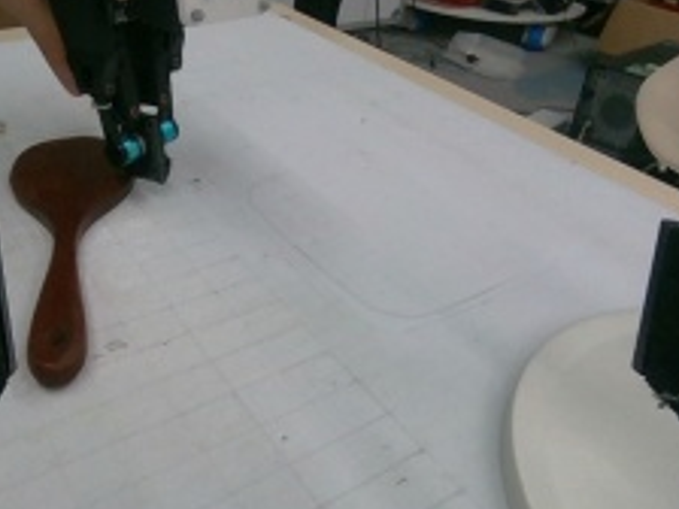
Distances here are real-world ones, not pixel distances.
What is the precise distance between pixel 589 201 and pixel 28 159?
34.8 cm

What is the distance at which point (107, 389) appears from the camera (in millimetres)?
254

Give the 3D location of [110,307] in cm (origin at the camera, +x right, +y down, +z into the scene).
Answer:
(-10.5, 2.5, 29.3)

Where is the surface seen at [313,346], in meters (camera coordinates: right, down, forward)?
(-0.012, 0.040, 0.292)

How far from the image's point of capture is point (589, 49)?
113.02 inches

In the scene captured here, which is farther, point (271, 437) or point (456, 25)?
point (456, 25)

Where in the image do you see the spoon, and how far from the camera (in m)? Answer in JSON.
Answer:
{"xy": [68, 256], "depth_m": 0.304}

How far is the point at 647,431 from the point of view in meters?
0.26

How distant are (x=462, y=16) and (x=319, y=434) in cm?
267.5

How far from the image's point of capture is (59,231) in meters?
0.32

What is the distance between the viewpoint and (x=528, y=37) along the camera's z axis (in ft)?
9.08

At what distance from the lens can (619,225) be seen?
0.41 metres

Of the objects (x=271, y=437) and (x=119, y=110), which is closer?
(x=271, y=437)

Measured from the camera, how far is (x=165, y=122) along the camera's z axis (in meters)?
0.36

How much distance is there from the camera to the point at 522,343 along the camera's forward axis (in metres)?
0.31

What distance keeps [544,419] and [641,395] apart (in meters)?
0.05

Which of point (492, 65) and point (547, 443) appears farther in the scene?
point (492, 65)

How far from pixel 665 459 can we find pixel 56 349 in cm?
23.1
